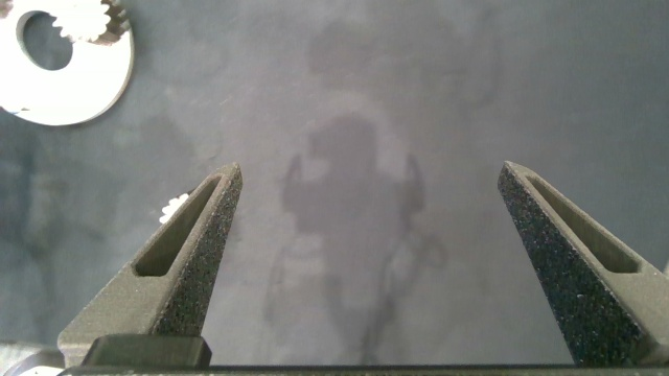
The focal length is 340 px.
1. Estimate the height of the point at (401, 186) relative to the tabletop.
Its height is 0.0 centimeters.
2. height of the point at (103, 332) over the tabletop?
It's 25.7 centimeters up.
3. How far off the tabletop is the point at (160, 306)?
It's 25.1 centimeters up.
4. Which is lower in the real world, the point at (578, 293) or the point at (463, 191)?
It's the point at (463, 191).
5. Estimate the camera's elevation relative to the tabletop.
The camera is at 31.4 centimeters.
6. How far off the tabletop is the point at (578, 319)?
Its height is 23.9 centimeters.
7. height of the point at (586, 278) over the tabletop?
Its height is 24.0 centimeters.
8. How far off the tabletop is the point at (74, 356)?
Its height is 25.8 centimeters.
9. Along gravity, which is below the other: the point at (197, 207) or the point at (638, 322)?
The point at (197, 207) is lower.
